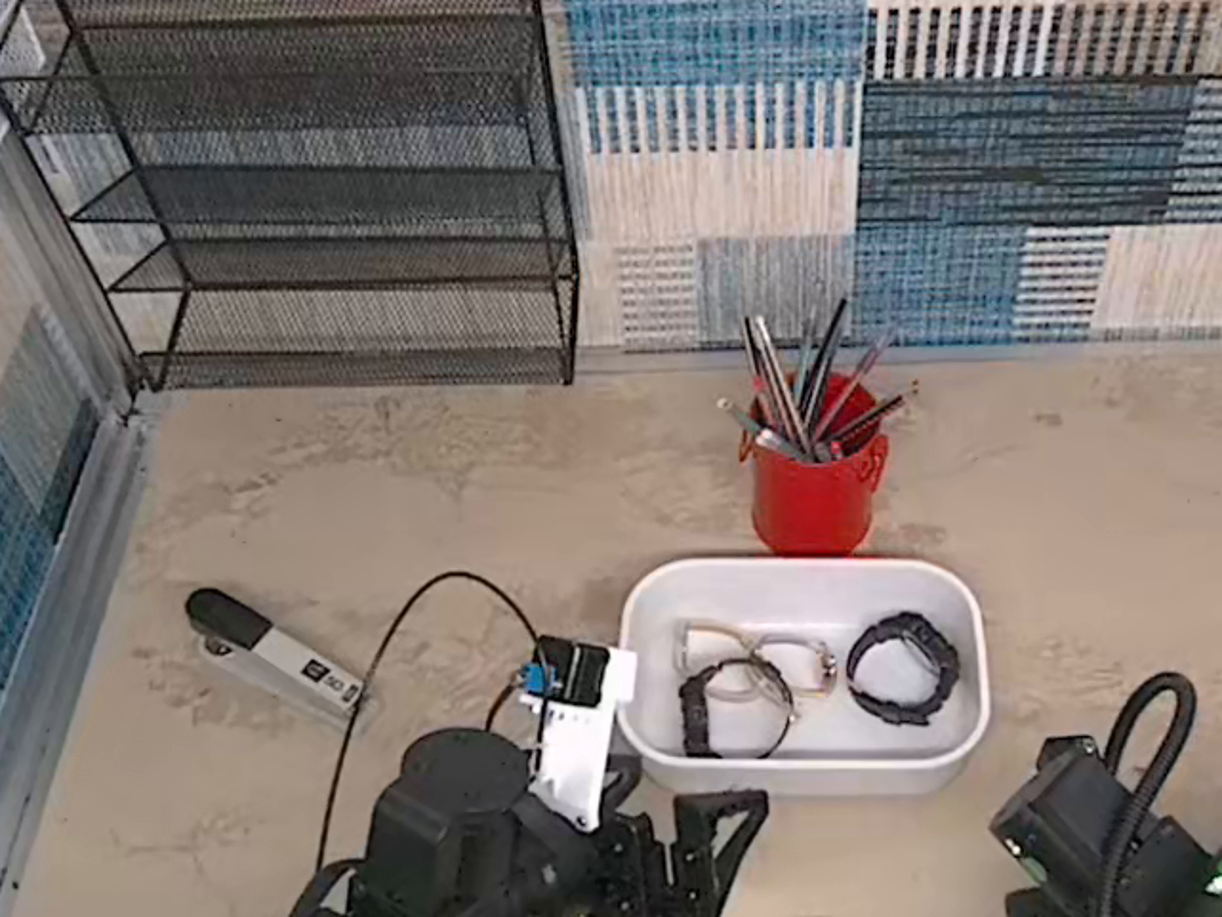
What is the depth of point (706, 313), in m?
1.245
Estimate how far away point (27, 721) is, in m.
1.066
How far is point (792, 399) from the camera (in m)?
1.056
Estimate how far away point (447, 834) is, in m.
0.604
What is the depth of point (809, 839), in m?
0.957
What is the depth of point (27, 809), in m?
1.000
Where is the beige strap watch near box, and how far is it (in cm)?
(822, 666), 101.0 cm
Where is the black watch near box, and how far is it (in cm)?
(910, 626), 100.4 cm
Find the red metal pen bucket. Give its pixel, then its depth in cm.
(820, 498), 109.6 cm
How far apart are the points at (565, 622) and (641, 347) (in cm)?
30.1
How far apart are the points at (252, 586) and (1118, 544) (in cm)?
66.0
